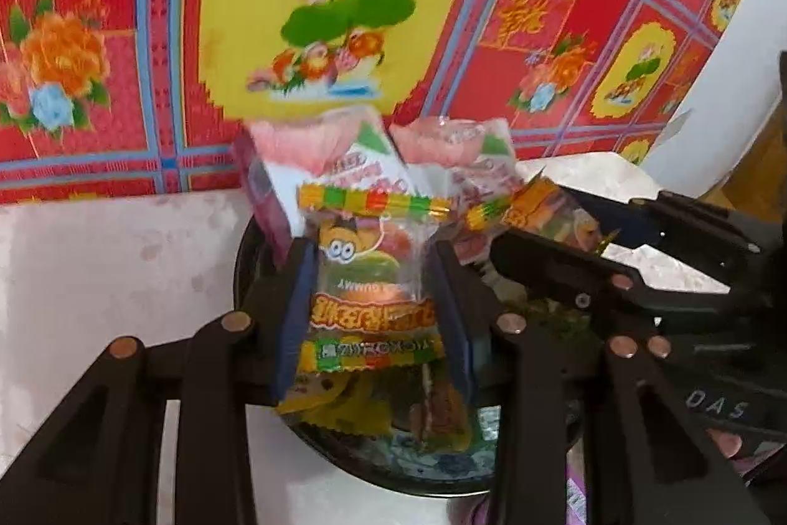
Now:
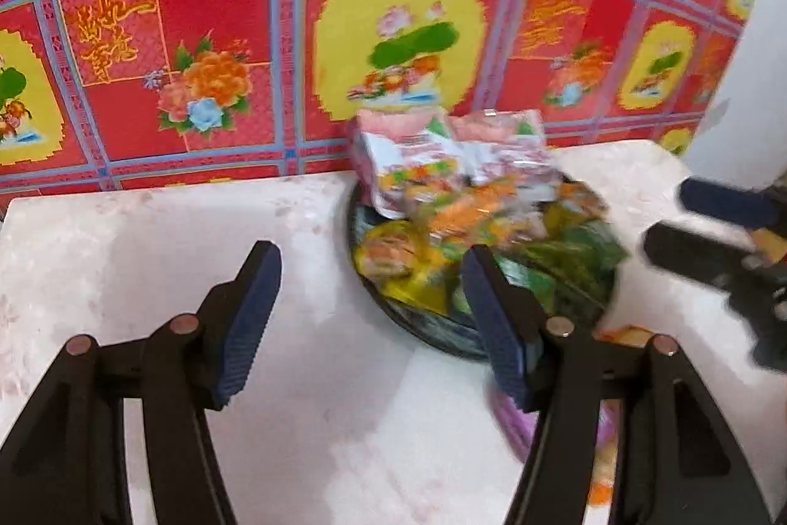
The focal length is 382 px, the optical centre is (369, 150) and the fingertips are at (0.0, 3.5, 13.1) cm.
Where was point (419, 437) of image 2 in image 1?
out of view
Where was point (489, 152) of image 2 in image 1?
[450, 181]
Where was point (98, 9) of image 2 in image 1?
out of view
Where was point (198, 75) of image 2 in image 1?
[38, 48]
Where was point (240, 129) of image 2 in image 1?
[98, 129]
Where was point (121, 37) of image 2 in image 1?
out of view
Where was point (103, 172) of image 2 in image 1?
out of view
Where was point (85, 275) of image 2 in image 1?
out of view
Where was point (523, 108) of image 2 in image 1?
[489, 115]
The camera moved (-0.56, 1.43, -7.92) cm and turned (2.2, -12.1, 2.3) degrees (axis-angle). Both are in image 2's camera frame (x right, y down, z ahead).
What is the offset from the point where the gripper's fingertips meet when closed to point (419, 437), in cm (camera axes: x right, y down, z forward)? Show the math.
Same point in image 1: out of view, so can't triangulate
Depth ~ 13.4 cm
Right of the camera ~ 2.2 cm
Down from the camera ~ 12.8 cm
Offset = (right, down, depth) - fingertips = (2.2, 12.8, 13.4) - (0.0, 3.5, 13.1) = (2.2, 9.3, 0.3) cm
If I closed now, would that point be between the fingertips? no
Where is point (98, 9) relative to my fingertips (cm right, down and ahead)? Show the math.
Same point in image 1: out of view, so can't triangulate
Depth ~ 16.6 cm
Right of the camera ~ -15.4 cm
Down from the camera ~ -8.0 cm
Offset = (right, down, depth) - fingertips = (-15.4, -8.0, 16.6) - (0.0, 3.5, 13.1) = (-15.4, -11.5, 3.5) cm
If I closed now, would that point be between the fingertips? no
